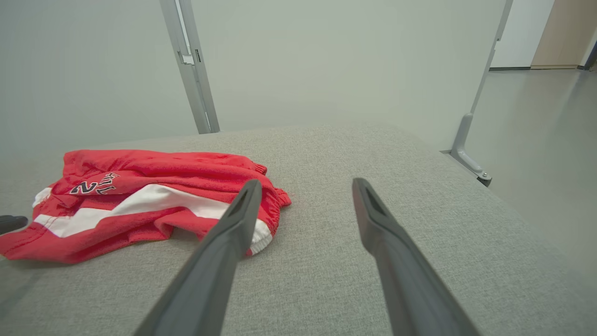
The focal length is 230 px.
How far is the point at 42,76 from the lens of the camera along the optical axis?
1.891ft

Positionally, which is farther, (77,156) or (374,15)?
(374,15)

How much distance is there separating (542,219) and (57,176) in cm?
188.8

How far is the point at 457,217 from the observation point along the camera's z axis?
0.27m

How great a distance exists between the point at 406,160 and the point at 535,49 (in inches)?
172.66

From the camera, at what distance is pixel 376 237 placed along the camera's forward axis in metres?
0.08

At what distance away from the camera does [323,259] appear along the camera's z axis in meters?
0.22

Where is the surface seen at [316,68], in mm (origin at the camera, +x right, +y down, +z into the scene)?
(58, -298, 699)

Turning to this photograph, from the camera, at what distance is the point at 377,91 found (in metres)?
0.78

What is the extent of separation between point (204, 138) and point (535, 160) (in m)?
2.25

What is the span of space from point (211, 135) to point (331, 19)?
18.78 inches

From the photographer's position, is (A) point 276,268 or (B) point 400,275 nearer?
(B) point 400,275

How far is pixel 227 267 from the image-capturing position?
74 millimetres

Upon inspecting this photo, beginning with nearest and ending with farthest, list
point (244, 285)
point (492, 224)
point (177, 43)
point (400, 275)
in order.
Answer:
point (400, 275), point (244, 285), point (492, 224), point (177, 43)

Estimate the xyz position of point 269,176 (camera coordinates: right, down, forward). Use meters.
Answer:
(-0.039, 0.015, 0.324)

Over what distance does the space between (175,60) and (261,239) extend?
2.039ft

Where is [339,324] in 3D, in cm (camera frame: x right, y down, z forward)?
(3.3, 12.4, 17.7)

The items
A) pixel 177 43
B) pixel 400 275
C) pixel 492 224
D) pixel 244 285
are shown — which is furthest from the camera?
pixel 177 43

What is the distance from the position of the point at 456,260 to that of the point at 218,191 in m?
0.25

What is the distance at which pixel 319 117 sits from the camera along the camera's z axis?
0.79 metres

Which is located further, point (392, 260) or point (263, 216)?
point (263, 216)

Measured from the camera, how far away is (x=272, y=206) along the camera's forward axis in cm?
23.1

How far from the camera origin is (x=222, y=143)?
16.31 inches
